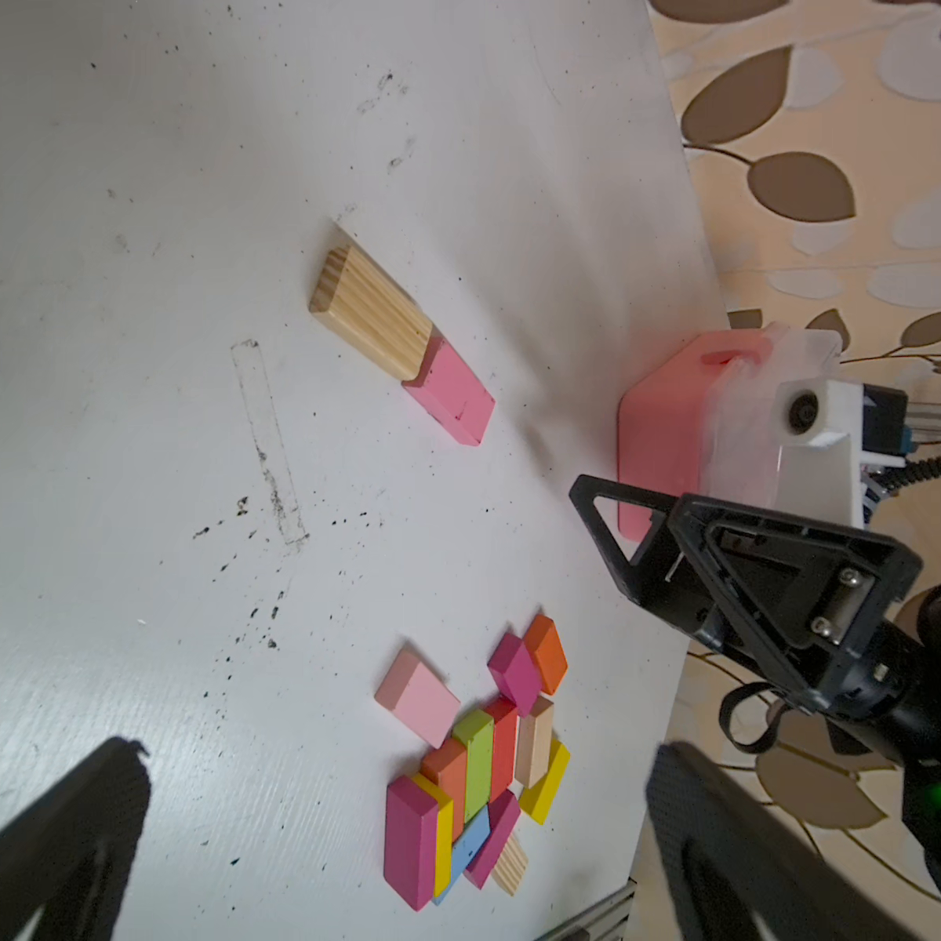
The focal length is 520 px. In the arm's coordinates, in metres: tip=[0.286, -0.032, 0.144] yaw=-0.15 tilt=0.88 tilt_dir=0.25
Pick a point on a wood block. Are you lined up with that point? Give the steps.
Wood block: pixel (371, 313)
Spot straight below the gripper: (121, 581)
Gap right in the picture ~ 0.103 m
Gap up in the picture ~ 0.090 m
Picture right, in the arm's axes = (cos(yaw), sin(yaw)) = (cos(-0.15), sin(-0.15)) = (0.989, -0.149)
Picture up, in the arm's axes = (-sin(yaw), cos(yaw)) = (0.149, 0.989)
Move = gap right * picture right + gap up * picture up = 0.103 * (0.989, -0.149) + 0.090 * (0.149, 0.989) = (0.115, 0.074) m
Goal = tip + move = (0.286, -0.032) + (0.115, 0.074) = (0.401, 0.042) m
Distance to move = sqrt(0.115**2 + 0.074**2) = 0.137 m
Lined up (within 0.02 m)? 0.137 >= 0.02, so no
